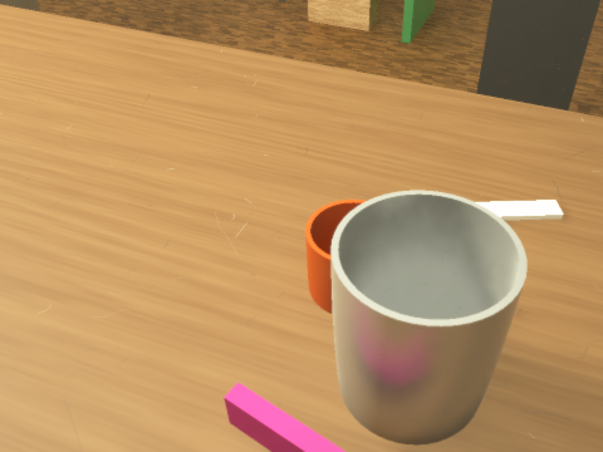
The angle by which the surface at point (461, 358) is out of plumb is 1 degree.
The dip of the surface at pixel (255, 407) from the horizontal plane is 1 degree.
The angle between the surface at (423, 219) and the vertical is 1 degree.
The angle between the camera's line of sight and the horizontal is 41 degrees.
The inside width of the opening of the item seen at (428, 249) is 66 mm.
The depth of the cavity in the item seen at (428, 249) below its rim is 74 mm.
